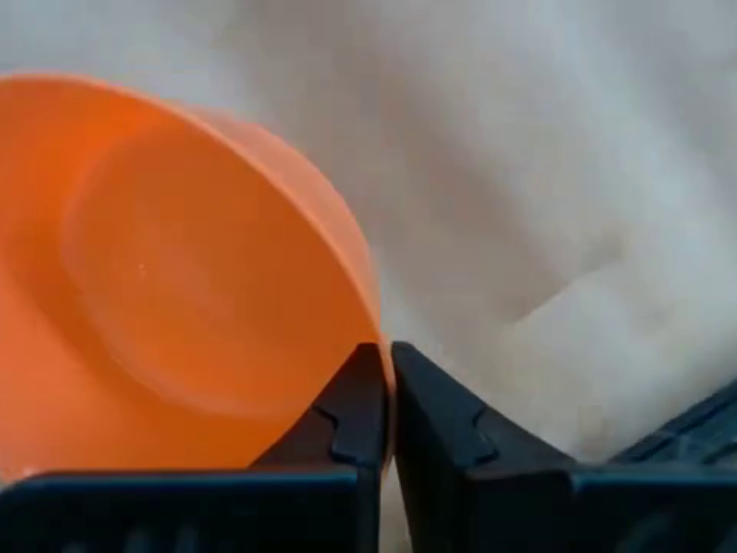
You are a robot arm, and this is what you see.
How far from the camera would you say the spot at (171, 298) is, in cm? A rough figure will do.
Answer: 14
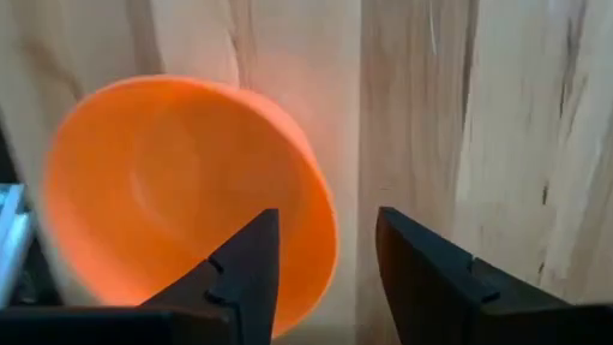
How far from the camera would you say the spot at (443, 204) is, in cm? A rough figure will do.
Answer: 17
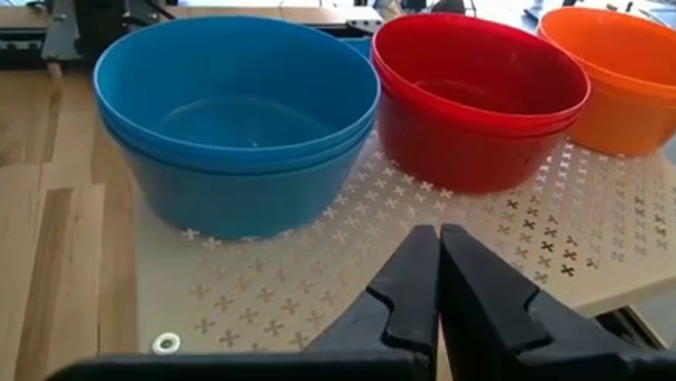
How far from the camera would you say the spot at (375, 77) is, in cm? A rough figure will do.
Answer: 22
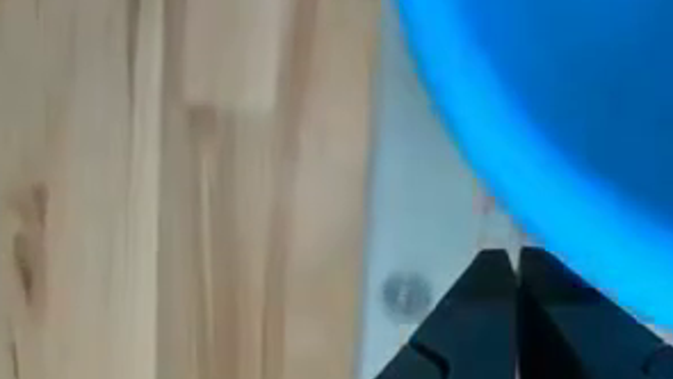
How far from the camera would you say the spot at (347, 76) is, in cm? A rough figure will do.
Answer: 29
